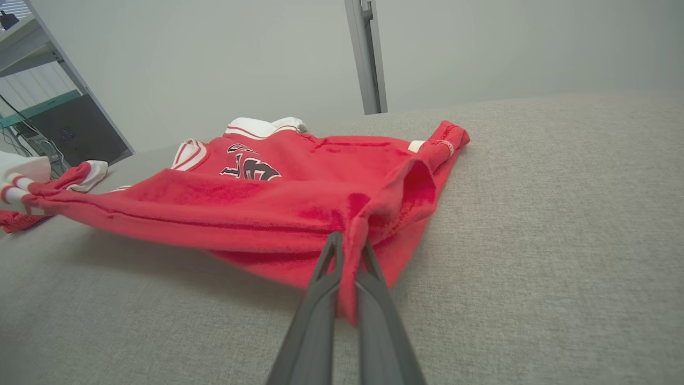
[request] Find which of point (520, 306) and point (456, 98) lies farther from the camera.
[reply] Point (456, 98)
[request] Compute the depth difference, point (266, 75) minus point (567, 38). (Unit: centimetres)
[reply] 22.9 cm
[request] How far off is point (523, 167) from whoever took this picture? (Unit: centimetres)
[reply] 22.3 cm
